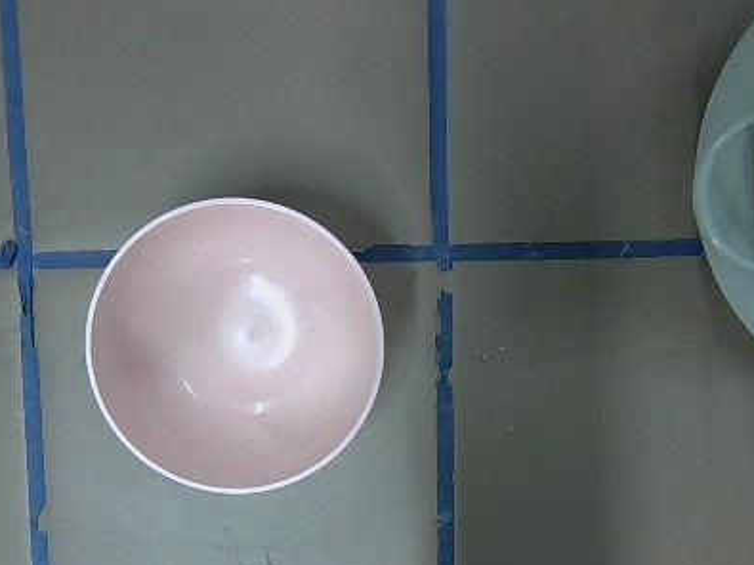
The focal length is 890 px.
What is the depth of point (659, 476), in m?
0.52
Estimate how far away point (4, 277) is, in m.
0.51
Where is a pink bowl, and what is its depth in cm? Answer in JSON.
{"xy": [237, 333], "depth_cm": 50.2}
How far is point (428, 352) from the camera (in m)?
0.51
